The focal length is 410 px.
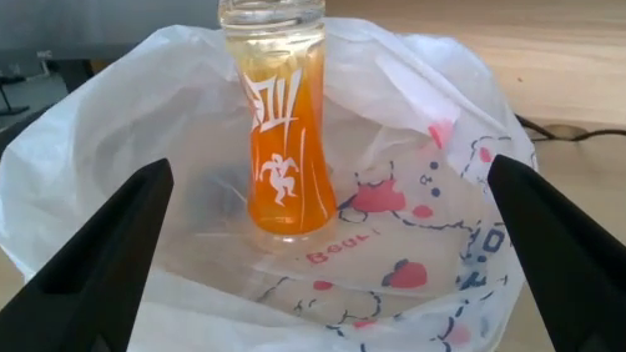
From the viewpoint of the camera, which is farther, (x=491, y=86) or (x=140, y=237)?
(x=491, y=86)

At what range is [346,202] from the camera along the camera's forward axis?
358 millimetres

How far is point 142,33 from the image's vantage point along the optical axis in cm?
48.7

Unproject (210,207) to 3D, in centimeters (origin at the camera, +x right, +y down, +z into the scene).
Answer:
(-8.5, 2.6, 33.6)

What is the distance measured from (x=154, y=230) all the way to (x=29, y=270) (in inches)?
4.91

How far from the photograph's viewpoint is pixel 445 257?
285 mm

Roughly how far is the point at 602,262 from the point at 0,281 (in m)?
0.387

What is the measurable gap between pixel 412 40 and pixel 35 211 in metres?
0.279

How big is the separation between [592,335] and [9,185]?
0.231 meters

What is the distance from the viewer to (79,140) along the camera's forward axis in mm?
216

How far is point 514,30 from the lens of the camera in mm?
464

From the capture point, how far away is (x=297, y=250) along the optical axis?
1.023 ft

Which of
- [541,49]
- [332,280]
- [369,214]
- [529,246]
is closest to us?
[529,246]

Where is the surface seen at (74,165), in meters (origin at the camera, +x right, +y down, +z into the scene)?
(-0.127, -0.006, 0.213)

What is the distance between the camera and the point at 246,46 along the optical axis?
243 millimetres

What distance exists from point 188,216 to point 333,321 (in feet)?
0.479

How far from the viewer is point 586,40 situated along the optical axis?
0.443 meters

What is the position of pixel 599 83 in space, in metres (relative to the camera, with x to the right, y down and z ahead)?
(0.313, -0.102, 0.457)

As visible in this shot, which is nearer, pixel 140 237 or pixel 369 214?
pixel 140 237

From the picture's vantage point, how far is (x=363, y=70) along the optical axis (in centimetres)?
33.6

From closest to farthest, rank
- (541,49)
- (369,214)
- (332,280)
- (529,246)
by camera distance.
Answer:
1. (529,246)
2. (332,280)
3. (369,214)
4. (541,49)

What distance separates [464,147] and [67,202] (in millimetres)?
265

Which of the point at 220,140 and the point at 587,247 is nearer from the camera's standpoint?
the point at 587,247
